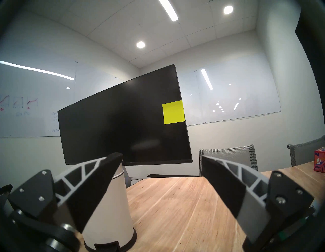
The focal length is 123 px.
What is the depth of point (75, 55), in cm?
182.5
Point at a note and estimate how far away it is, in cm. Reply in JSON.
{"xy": [173, 112], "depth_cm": 43.9}
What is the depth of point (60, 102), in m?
1.577
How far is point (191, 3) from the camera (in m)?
1.622
